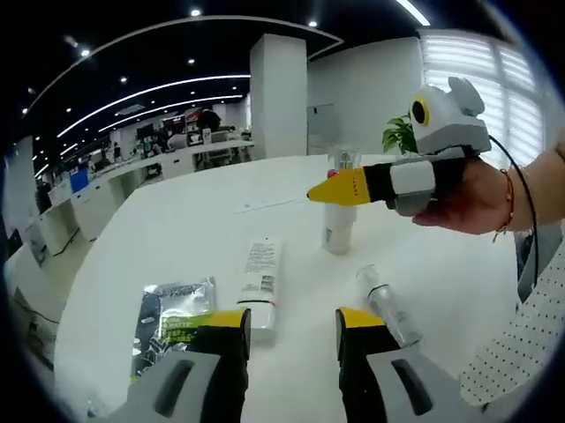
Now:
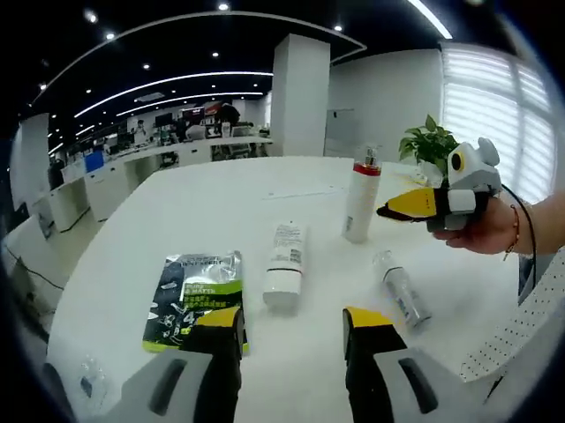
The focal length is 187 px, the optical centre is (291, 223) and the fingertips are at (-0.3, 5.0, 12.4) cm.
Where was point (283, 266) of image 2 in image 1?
[253, 298]
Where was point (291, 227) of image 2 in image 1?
[266, 246]
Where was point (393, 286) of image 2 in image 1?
[377, 308]
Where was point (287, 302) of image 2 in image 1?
[261, 337]
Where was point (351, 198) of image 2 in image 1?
[328, 207]
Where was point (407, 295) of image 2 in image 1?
[392, 320]
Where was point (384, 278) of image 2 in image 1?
[368, 296]
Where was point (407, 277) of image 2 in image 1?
[392, 296]
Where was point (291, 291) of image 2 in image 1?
[262, 326]
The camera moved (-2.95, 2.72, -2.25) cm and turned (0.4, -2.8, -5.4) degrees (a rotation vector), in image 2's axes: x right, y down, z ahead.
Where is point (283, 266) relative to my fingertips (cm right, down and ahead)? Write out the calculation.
Same point in image 1: (253, 298)
Lens distortion: too large to triangulate
Estimated depth ≈ 21.2 cm
Right of the camera = (x − centre x) × depth ÷ focal length = (283 − 291) × 21.2 ÷ 187 = -0.9 cm
Down from the camera = (y − centre y) × depth ÷ focal length = (266 − 223) × 21.2 ÷ 187 = 4.9 cm
Offset = (right, down, depth) − fingertips = (-0.9, 4.9, 21.2) − (-0.3, 5.0, 12.4) = (-0.6, -0.1, 8.8) cm
Between the fingers? no
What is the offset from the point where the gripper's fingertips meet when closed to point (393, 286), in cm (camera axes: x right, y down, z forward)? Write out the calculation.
Same point in image 1: (377, 308)
Lens distortion: too large to triangulate
Estimated depth ≈ 19.8 cm
Right of the camera ≈ 12.7 cm
Down from the camera ≈ 7.9 cm
Offset = (right, down, depth) − fingertips = (12.7, 7.9, 19.8) − (-0.3, 5.0, 12.4) = (13.0, 2.9, 7.4) cm
Between the fingers? no
